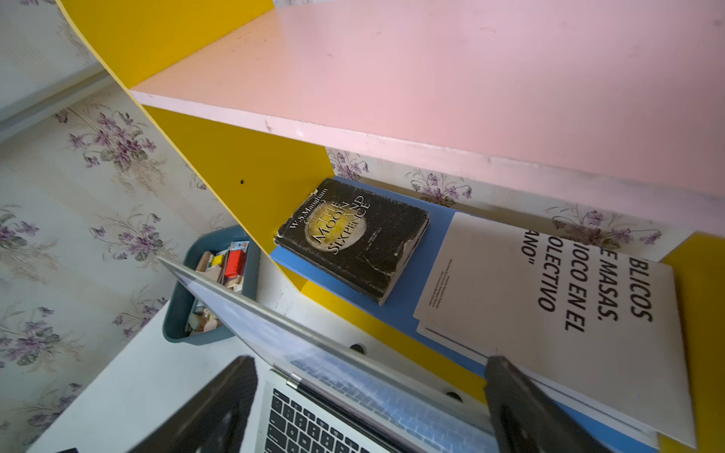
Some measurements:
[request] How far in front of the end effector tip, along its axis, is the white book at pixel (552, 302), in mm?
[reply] Still 139 millimetres.
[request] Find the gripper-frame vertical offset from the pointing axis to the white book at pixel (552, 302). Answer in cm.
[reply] The gripper should go 9.5 centimetres down.
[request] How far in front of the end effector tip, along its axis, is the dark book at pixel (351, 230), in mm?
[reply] Still 295 millimetres.
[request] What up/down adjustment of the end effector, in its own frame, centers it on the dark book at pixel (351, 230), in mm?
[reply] It's 100 millimetres down in the gripper's frame.
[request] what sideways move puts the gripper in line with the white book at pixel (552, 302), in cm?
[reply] Best guess: 19.0 centimetres right.
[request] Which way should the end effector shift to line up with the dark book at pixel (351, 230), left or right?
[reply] I'm going with left.
